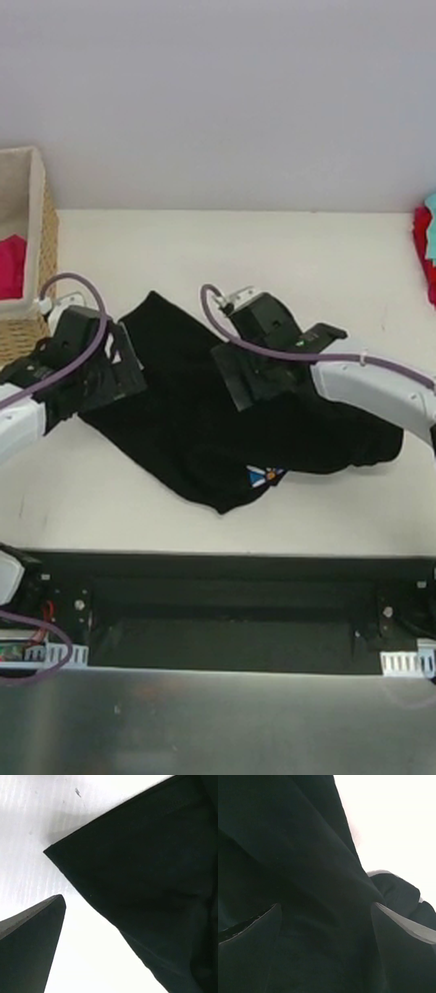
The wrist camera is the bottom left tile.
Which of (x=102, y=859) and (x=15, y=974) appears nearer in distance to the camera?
(x=15, y=974)

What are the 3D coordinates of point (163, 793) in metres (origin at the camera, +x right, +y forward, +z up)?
(0.047, 0.221, 0.078)

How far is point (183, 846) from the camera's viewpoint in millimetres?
232

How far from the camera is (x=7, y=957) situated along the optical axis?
96mm

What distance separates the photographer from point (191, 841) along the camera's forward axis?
0.756ft

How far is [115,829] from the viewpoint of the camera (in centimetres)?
22.6

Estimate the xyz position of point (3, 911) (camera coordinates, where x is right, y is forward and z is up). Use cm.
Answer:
(-8.8, 24.1, -2.3)

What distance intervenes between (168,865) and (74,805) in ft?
0.315

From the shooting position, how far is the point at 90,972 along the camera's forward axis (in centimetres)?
26.3

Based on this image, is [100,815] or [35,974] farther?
[100,815]

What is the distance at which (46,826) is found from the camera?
8.86 inches

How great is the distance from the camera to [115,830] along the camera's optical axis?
0.744 ft

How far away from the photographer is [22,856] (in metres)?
0.230

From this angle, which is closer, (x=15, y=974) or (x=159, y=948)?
(x=15, y=974)

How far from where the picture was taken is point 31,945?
114 millimetres

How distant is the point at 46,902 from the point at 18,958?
3.8 cm

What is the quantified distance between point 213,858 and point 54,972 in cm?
18.2

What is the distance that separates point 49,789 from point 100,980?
18.1 centimetres

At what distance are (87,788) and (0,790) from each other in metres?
0.067

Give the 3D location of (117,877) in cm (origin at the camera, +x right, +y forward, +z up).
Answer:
(0.8, 23.1, 0.5)

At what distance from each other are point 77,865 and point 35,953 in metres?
0.115

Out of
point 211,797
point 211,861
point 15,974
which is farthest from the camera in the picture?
point 211,861

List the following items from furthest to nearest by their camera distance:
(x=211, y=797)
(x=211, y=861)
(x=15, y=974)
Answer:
(x=211, y=861) > (x=211, y=797) > (x=15, y=974)
